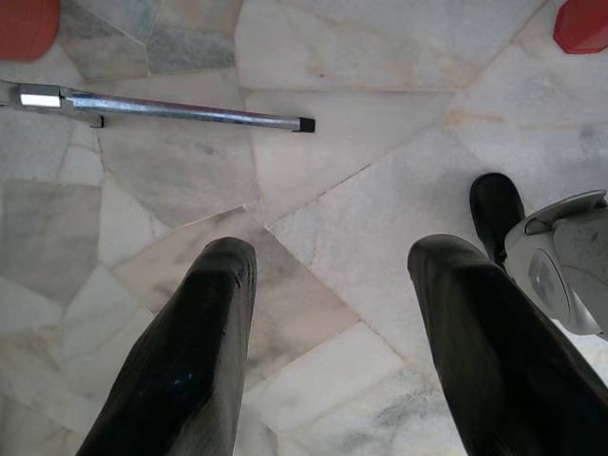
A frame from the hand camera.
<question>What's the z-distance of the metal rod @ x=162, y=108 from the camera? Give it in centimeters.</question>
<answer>about 47.4 centimeters</answer>
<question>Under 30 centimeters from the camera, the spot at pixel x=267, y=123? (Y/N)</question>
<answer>N</answer>
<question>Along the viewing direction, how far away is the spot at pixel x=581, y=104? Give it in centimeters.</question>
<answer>about 56.7 centimeters</answer>
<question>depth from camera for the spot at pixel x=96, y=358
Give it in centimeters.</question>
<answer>about 85.0 centimeters</answer>
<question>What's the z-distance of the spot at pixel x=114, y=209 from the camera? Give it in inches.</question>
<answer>about 29.7 inches</answer>
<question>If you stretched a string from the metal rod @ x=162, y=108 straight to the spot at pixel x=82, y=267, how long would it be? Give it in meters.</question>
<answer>about 0.501 meters</answer>
